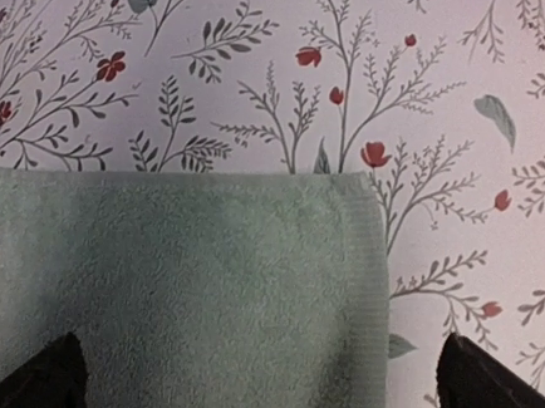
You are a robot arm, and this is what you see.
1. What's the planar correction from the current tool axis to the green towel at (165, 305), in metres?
left: 0.039; down: 0.040
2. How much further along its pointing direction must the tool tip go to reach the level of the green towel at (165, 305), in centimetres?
5.7
